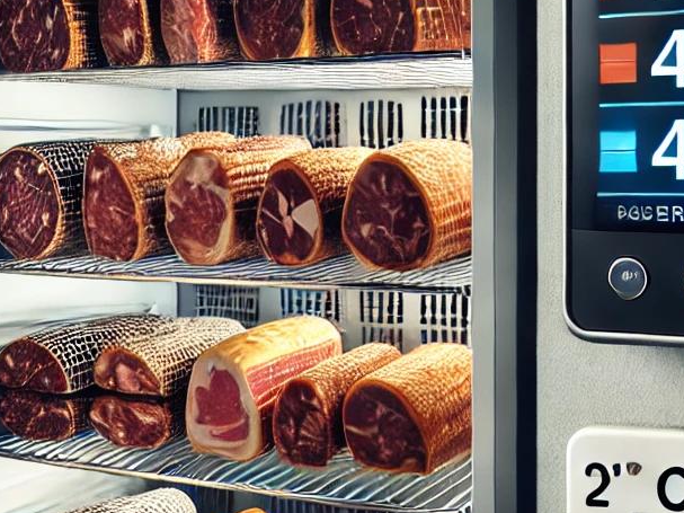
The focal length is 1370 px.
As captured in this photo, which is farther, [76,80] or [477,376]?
[76,80]

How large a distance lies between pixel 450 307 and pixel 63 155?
2.28 feet

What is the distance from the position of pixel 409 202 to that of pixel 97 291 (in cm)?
86

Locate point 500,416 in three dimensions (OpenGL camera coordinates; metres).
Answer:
(0.18, -0.18, -1.55)

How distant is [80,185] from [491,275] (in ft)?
2.73

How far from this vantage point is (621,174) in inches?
56.2

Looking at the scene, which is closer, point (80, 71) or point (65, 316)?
point (80, 71)

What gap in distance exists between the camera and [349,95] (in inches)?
96.2

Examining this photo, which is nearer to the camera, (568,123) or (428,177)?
(568,123)

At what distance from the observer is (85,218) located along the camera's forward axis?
6.96 ft

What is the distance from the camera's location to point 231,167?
1.99 meters

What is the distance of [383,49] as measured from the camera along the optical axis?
187 cm

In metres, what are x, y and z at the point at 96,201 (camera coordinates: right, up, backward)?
(-0.38, 0.09, -2.10)

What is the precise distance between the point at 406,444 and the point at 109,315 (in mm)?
850

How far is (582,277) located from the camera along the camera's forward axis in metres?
1.45

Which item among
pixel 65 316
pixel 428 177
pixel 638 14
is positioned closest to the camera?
pixel 638 14

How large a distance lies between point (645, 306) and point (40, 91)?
1.28 m

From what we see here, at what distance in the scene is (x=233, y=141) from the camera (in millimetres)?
2181

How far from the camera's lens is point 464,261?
198cm

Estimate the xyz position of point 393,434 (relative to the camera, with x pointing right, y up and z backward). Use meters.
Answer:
(0.07, -0.24, -1.86)

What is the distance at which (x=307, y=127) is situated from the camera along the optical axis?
249 centimetres

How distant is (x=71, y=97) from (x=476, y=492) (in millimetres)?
1200

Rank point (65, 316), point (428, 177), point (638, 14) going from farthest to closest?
point (65, 316) → point (428, 177) → point (638, 14)
